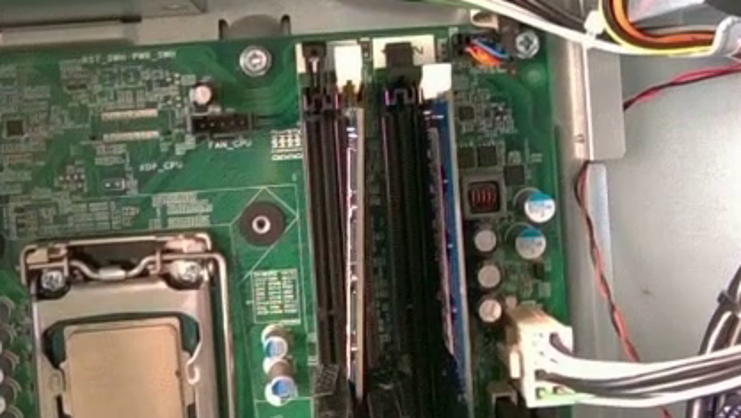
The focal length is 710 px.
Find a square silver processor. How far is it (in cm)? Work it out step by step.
Location: (125, 397)
Endpoints: (65, 390), (184, 378)
Size in pixels = sqrt((184 - 65)**2 + (390 - 378)**2) = 120 px
True size ~ 3.1 cm
Depth = focal length * true size / size in pixels = 710 * 3.1 / 120 = 18.3 cm
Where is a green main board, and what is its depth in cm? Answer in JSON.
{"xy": [86, 148], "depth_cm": 18.8}
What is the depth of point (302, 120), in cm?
18.5
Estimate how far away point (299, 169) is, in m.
0.189
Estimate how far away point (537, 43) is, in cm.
18.9
